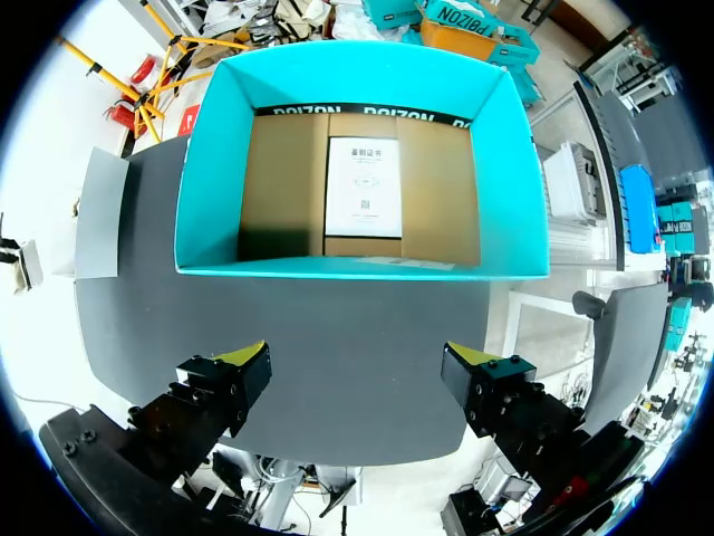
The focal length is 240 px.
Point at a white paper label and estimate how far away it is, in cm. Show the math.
Location: (363, 168)
Opposite edges: (327, 185), (400, 188)
Size in pixels = √((400 - 327)² + (188 - 185)²) = 73 px
Physical size ≈ 11.2 cm
Distance = focal length · physical size / size in pixels = 240 · 11.2 / 73 = 36.8 cm
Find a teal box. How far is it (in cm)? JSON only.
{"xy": [283, 78], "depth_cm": 25.2}
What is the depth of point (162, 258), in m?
0.344
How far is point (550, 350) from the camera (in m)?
0.489
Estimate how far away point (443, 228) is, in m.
0.347
